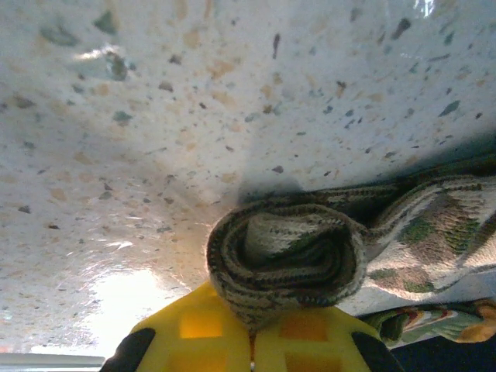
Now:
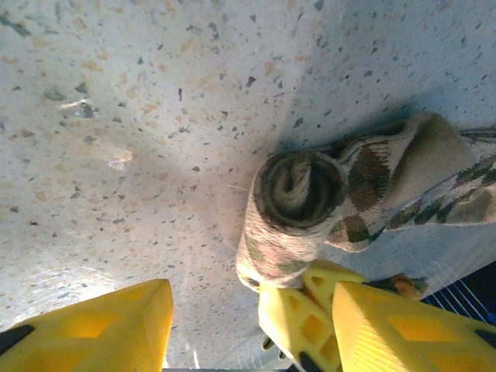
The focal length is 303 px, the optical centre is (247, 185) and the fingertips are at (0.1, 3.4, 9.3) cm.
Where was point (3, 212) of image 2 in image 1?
[10, 212]
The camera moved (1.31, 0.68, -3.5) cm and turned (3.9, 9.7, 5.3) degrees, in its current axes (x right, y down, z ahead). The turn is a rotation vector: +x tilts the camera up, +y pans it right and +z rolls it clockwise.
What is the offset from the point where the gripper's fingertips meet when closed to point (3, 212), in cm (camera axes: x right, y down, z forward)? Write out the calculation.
Same point in image 1: (10, 212)
Lens distortion: small
Corrected for the turn = (10, 212) rotated by (-3.9, -9.7, -5.3) degrees = (-85, 268)
Shift in x = -85 - 3 = -88 px
Pixels from centre = -85 - 247 = -332 px
Depth = (focal length * move right - pixels from centre * move ahead) / shift = (303 * 1.31 - (-332) * (-3.5)) / (-88) = (396.93 - 1162) / (-88) = -765.07 / (-88) = 8.7 cm
Right of the camera = (x - centre x) * depth / focal length = (3 - 247) * 8.7 / 303 = -7.0 cm
Down from the camera = (y - centre y) * depth / focal length = (212 - 185) * 8.7 / 303 = 0.8 cm
Offset = (right, down, depth) - fingertips = (-7.0, 0.8, 8.7) - (0.1, 3.4, 9.3) = (-7.1, -2.6, -0.6) cm
Between the fingers? no
